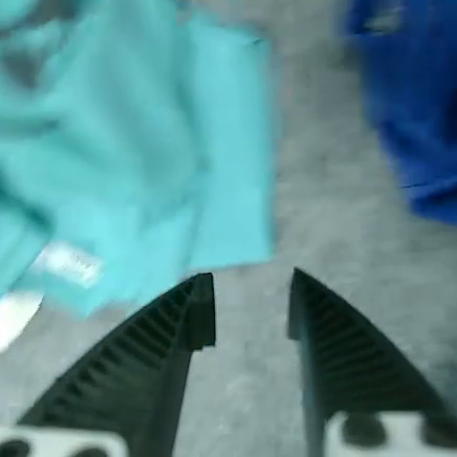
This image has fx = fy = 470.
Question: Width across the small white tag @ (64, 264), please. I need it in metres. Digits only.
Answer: 0.016

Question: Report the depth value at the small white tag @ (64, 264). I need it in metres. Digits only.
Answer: 0.254

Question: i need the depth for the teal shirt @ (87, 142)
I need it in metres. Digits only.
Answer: 0.213

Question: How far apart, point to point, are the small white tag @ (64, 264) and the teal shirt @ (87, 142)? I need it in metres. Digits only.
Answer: 0.077

